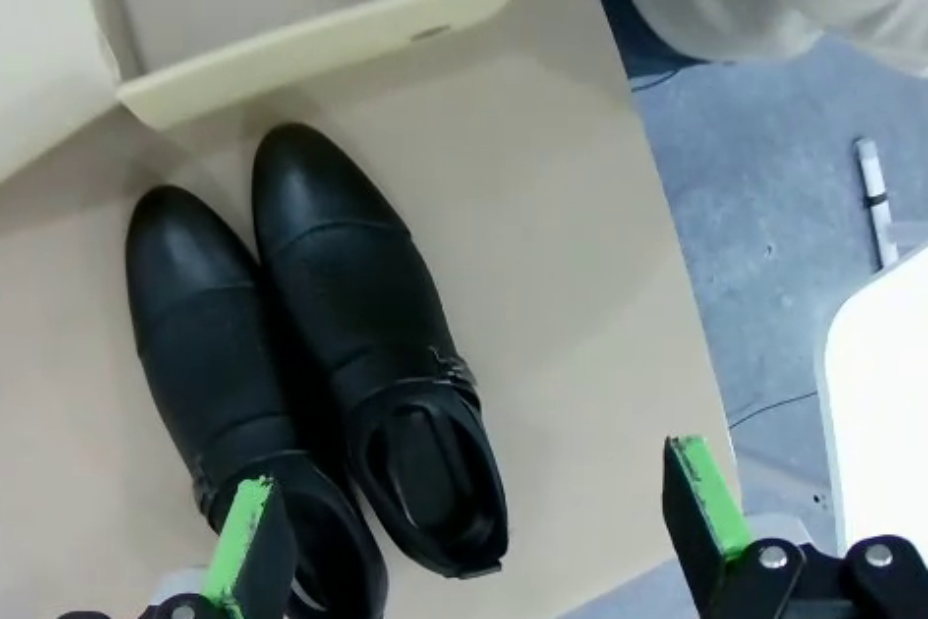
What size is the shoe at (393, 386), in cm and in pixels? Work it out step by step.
Physical size ≈ 26.4 cm
Opposite edges: (293, 126), (467, 576)
Size in pixels = sqrt((467 - 293)^2 + (576 - 126)^2) = 482 px
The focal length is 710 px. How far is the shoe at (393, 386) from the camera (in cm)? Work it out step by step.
Depth = focal length * physical size / size in pixels = 710 * 26.4 / 482 = 38.9 cm
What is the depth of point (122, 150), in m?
0.391
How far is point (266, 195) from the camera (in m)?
0.381
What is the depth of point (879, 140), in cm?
166.1
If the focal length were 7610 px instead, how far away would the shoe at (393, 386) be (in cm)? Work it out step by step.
Depth = focal length * physical size / size in pixels = 7610 * 26.4 / 482 = 416.8 cm
